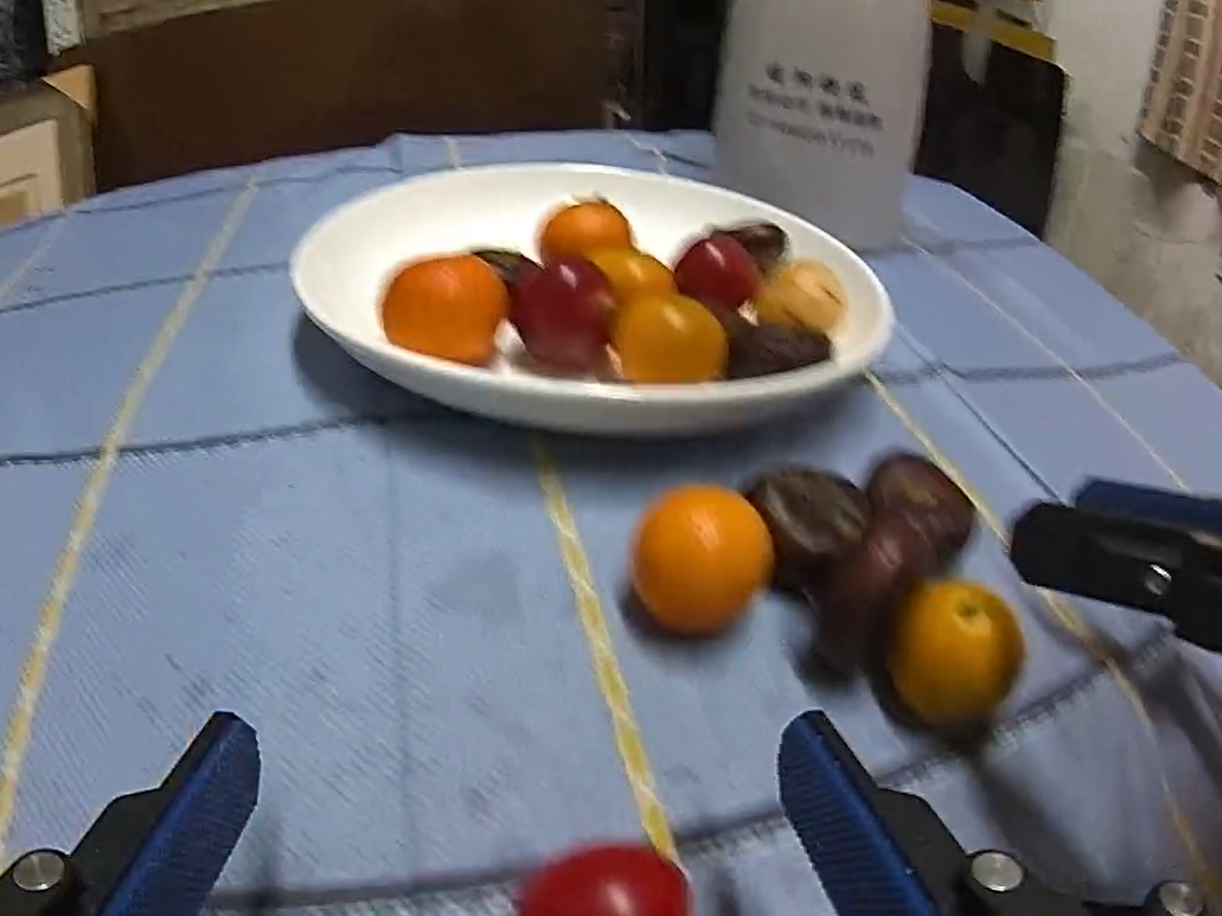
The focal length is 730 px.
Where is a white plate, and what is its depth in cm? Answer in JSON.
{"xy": [359, 243], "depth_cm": 32.4}
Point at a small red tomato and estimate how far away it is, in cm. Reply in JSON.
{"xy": [602, 911], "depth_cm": 11.2}
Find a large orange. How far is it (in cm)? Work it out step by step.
Pixel: (702, 543)
Edge pixels: (701, 487), (701, 634)
Size in the image = 634 - 487 = 147 px
Physical size: about 3.6 cm
Depth = focal length * physical size / size in the image = 730 * 3.6 / 147 = 17.9 cm
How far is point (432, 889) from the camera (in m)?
0.137
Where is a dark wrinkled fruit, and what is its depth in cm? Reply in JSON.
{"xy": [813, 511], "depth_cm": 19.4}
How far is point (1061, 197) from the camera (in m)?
1.174
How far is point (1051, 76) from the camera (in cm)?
96.9
